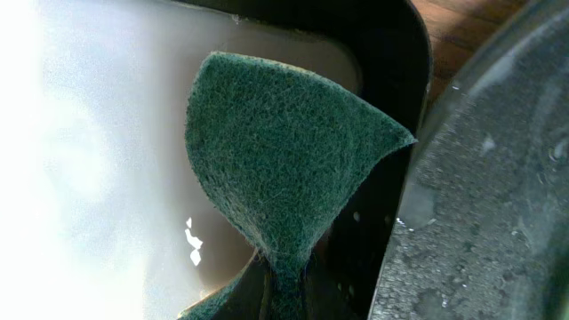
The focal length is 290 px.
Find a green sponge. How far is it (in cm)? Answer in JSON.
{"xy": [289, 140], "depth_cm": 7.7}
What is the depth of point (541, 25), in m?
0.117
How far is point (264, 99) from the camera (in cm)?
7.8
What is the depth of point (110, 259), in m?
0.123
